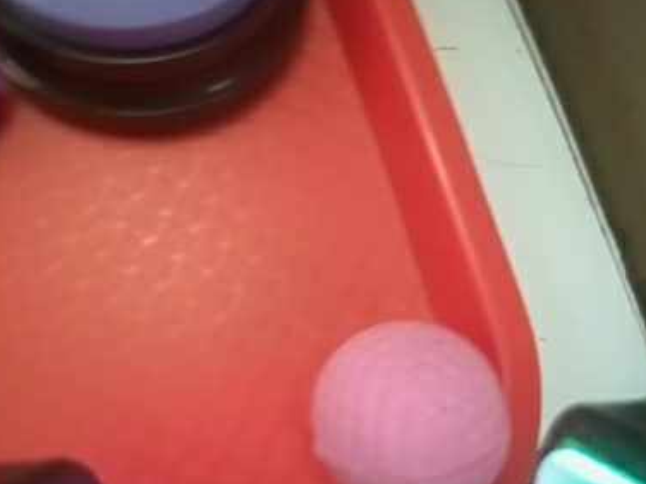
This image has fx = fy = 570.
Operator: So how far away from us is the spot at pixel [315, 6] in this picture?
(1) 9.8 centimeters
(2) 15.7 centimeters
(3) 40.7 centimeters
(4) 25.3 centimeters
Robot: (2) 15.7 centimeters
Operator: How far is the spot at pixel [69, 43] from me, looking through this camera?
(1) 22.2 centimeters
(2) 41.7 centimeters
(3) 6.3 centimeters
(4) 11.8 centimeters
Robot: (4) 11.8 centimeters
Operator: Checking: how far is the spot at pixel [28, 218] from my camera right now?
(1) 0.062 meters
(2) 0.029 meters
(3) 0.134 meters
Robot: (3) 0.134 meters
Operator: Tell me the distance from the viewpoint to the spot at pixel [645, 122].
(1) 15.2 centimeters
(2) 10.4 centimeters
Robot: (1) 15.2 centimeters
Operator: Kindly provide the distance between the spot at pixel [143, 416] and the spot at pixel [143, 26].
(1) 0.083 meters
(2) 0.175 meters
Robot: (1) 0.083 meters
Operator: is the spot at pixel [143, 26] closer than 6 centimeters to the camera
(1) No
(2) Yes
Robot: (1) No
